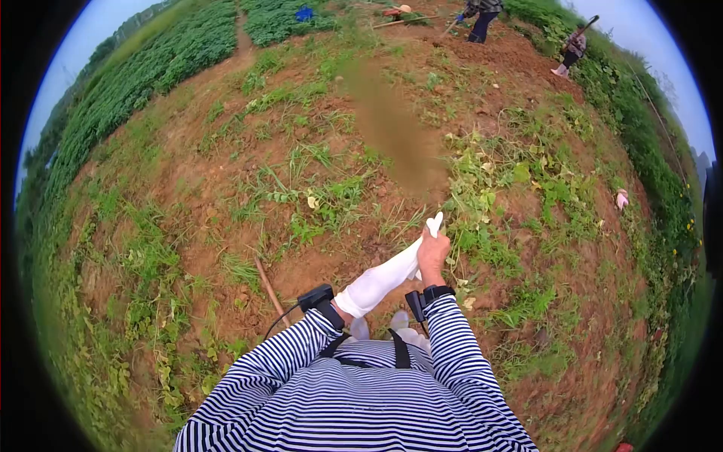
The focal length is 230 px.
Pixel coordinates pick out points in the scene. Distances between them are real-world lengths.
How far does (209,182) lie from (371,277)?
1.635 m

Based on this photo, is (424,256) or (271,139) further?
(271,139)

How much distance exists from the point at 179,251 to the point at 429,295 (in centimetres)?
175.8

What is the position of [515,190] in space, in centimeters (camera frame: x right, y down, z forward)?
(106.5, -21.5, 142.4)

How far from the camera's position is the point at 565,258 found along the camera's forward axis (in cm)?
119.6

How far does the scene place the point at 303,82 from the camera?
1.728 metres

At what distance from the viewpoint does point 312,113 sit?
1629 millimetres

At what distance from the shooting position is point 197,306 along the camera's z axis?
1196mm

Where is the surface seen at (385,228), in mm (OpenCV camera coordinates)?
(95, 46, 1303)

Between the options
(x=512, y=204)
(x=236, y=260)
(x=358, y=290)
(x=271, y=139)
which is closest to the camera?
(x=358, y=290)

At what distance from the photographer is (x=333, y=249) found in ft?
4.308

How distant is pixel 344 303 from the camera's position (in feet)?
1.262

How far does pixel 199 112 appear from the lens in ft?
5.277

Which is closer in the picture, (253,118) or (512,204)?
(512,204)

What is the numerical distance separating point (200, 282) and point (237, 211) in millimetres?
530

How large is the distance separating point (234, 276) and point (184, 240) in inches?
24.23

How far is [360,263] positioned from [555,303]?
132.3 centimetres

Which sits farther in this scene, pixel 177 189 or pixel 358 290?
pixel 177 189

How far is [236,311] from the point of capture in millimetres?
1157

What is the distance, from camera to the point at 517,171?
1426mm

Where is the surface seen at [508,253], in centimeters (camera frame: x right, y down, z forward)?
(86.9, 20.3, 123.8)

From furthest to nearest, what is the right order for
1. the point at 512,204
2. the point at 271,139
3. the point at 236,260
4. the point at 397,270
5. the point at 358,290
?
the point at 271,139, the point at 512,204, the point at 236,260, the point at 397,270, the point at 358,290

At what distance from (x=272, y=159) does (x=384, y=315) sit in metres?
1.269
